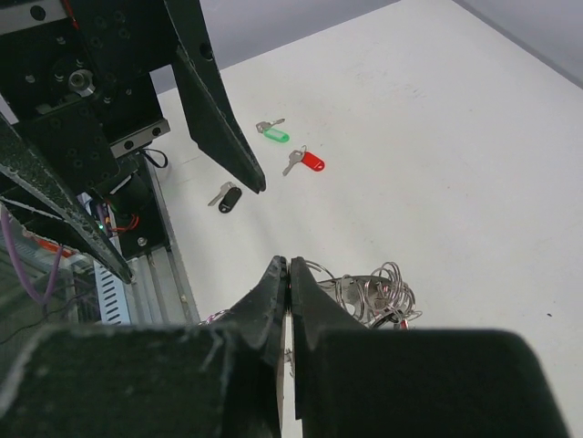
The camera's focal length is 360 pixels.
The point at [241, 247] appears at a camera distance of 20.1 inches.
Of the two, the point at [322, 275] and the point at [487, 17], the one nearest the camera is the point at [322, 275].
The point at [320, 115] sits 24.6 inches from the camera.
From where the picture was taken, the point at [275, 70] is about 27.7 inches away.
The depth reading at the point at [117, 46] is 7.1 inches.
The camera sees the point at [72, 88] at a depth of 7.4 inches.
